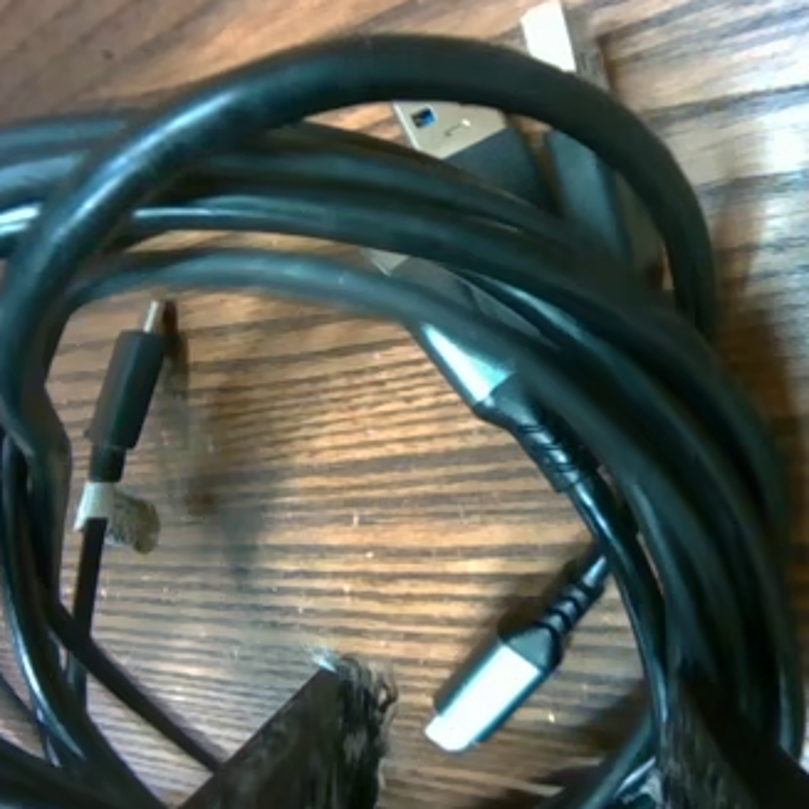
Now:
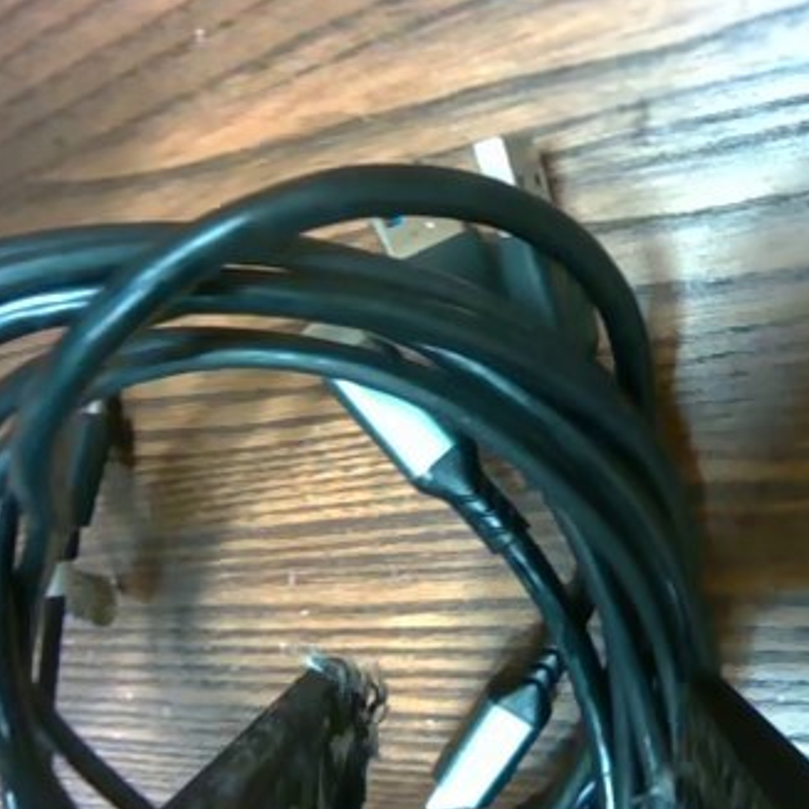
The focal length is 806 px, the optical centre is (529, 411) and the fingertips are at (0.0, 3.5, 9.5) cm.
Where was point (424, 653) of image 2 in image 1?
[492, 601]
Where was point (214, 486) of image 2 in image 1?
[274, 419]
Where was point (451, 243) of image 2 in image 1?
[492, 141]
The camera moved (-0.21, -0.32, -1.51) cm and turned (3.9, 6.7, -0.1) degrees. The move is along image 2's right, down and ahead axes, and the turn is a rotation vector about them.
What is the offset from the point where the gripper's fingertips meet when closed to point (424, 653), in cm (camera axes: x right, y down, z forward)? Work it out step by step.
Same point in image 1: (492, 601)
Lens distortion: small
With the camera's turn undone = (492, 601) rotated by (-3.9, -6.7, 0.1) degrees = (395, 663)
Shift in x = 395 − 424 = -29 px
Pixels from centre = 395 − 529 = -134 px
Depth = (focal length × move right − pixels from centre × move ahead) ÷ shift = (806 × (-0.21) − (-134) × (-1.51)) ÷ (-29) = (-169.26 − 202.34) ÷ (-29) = -371.6 ÷ (-29) = 12.8 cm
Right of the camera = (x − centre x) × depth ÷ focal length = (424 − 529) × 12.8 ÷ 806 = -1.7 cm
Down from the camera = (y − centre y) × depth ÷ focal length = (653 − 411) × 12.8 ÷ 806 = 3.8 cm
Offset = (right, down, depth) − fingertips = (-1.7, 3.8, 12.8) − (0.0, 3.5, 9.5) = (-1.7, 0.3, 3.3) cm
Would closing now pinch that exact spot? no
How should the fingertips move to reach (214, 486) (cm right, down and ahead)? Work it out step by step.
Same point in image 1: (274, 419)
Lens distortion: small
With the camera's turn undone = (274, 419) rotated by (-3.9, -6.7, 0.1) degrees = (165, 475)
Shift in x = 165 − 214 = -49 px
Pixels from centre = 165 − 529 = -364 px
Depth = (focal length × move right − pixels from centre × move ahead) ÷ shift = (806 × (-0.21) − (-364) × (-1.51)) ÷ (-49) = (-169.26 − 549.64) ÷ (-49) = -718.9 ÷ (-49) = 14.7 cm
Right of the camera = (x − centre x) × depth ÷ focal length = (214 − 529) × 14.7 ÷ 806 = -5.7 cm
Down from the camera = (y − centre y) × depth ÷ focal length = (486 − 411) × 14.7 ÷ 806 = 1.4 cm
Offset = (right, down, depth) − fingertips = (-5.7, 1.4, 14.7) − (0.0, 3.5, 9.5) = (-5.7, -2.1, 5.2) cm
Would closing now pinch that exact spot? no
